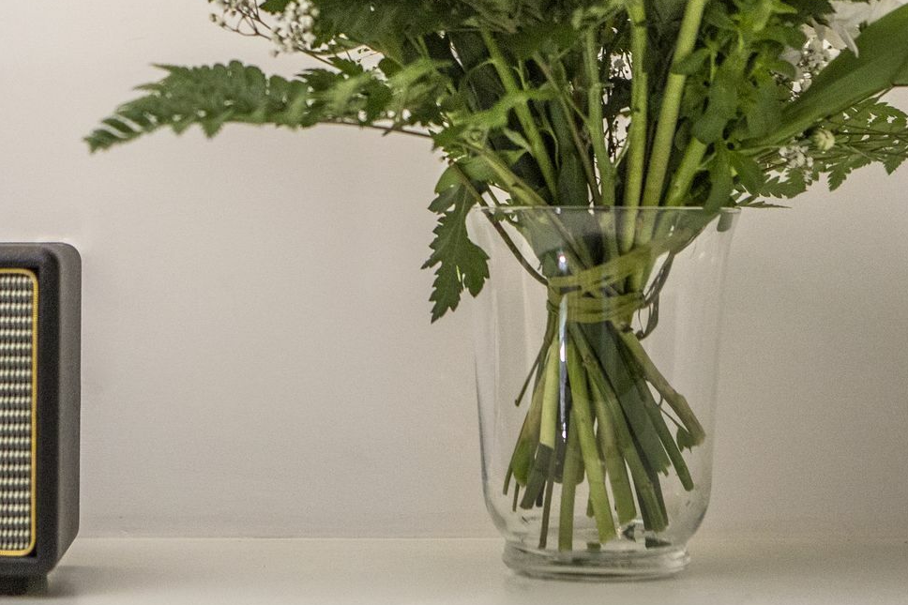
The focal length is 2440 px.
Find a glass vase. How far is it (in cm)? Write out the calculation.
Location: (598, 383)
Edge pixels: (591, 578), (606, 210)
Span in pixels = √((606 - 591)² + (578 - 210)²) = 368 px
Physical span ≈ 16.8 cm
Distance = focal length × physical span / span in pixels = 2440 × 16.8 / 368 = 111.4 cm
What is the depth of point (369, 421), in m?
1.331
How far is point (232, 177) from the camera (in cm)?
134.7
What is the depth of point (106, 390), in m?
1.336
